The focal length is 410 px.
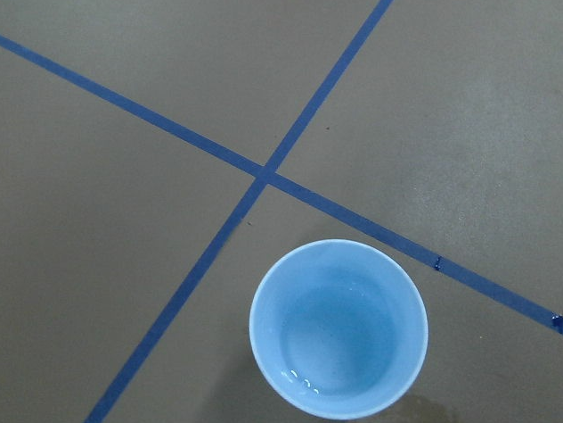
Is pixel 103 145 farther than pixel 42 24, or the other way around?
pixel 42 24

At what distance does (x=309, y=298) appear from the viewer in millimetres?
256

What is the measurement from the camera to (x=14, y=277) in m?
0.294

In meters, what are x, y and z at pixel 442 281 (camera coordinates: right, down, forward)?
(0.103, 0.045, 0.263)

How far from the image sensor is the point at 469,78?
0.317m

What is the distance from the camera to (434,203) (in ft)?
0.926

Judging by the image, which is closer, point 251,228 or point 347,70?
point 251,228

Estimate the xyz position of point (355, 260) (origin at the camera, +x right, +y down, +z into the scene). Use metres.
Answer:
(0.038, 0.025, 0.208)

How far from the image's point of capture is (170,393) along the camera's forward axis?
0.834 ft

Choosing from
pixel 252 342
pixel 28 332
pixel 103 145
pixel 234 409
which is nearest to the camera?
pixel 252 342

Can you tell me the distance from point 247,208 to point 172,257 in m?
0.063

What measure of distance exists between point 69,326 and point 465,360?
255 millimetres

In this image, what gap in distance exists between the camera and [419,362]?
0.556 ft

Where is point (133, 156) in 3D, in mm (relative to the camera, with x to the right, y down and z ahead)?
(-116, -43, 322)

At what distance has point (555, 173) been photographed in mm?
281

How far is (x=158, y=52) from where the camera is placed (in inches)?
14.20

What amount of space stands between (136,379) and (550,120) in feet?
1.104

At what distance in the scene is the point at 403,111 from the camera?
312mm

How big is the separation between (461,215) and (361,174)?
73mm

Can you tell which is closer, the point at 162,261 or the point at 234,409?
the point at 234,409

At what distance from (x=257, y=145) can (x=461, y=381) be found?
0.683 ft

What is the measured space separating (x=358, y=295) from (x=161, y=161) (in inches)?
7.07

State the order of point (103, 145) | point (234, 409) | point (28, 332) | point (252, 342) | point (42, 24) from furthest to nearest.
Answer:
point (42, 24)
point (103, 145)
point (28, 332)
point (234, 409)
point (252, 342)
